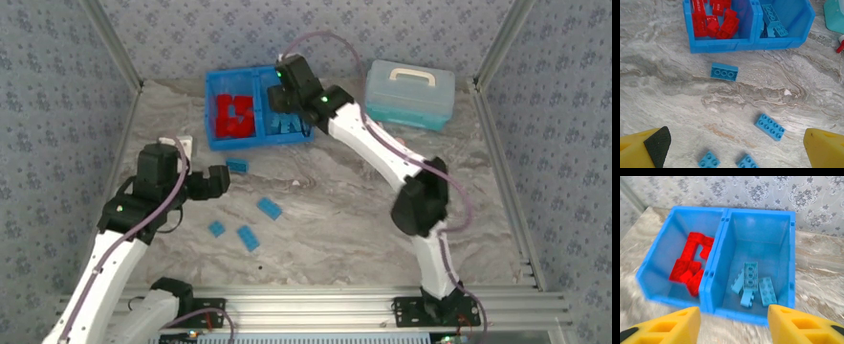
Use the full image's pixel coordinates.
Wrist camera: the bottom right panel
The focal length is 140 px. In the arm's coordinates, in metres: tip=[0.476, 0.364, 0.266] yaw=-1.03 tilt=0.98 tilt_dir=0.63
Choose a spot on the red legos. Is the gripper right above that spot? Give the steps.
Red legos: at (691, 268)
Spot straight below the gripper: (749, 330)
Gap right in the picture ≈ -0.143 m
Gap up in the picture ≈ 0.154 m
Picture right, in the arm's axes = (cos(yaw), sin(yaw)) = (cos(-1.03), sin(-1.03)) = (0.515, -0.857)
Picture up, in the arm's axes = (-sin(yaw), cos(yaw)) = (0.857, 0.515)
Move = gap right * picture right + gap up * picture up = -0.143 * (0.515, -0.857) + 0.154 * (0.857, 0.515) = (0.058, 0.202) m
New position = tip + move = (0.476, 0.364) + (0.058, 0.202) = (0.534, 0.566) m
Length of the move = sqrt(0.058^2 + 0.202^2) = 0.210 m
Lined up (within 0.02 m)? 0.210 >= 0.02, so no
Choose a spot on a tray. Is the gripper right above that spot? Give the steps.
Tray: at (725, 212)
Spot straight below the gripper: (749, 330)
Gap right in the picture ≈ -0.034 m
Gap up in the picture ≈ 0.244 m
Picture right, in the arm's axes = (cos(yaw), sin(yaw)) = (cos(-1.03), sin(-1.03)) = (0.515, -0.857)
Picture up, in the arm's axes = (-sin(yaw), cos(yaw)) = (0.857, 0.515)
Move = gap right * picture right + gap up * picture up = -0.034 * (0.515, -0.857) + 0.244 * (0.857, 0.515) = (0.192, 0.155) m
New position = tip + move = (0.476, 0.364) + (0.192, 0.155) = (0.668, 0.519) m
Length of the move = sqrt(0.192^2 + 0.155^2) = 0.247 m
Lined up (within 0.02 m)? 0.247 >= 0.02, so no
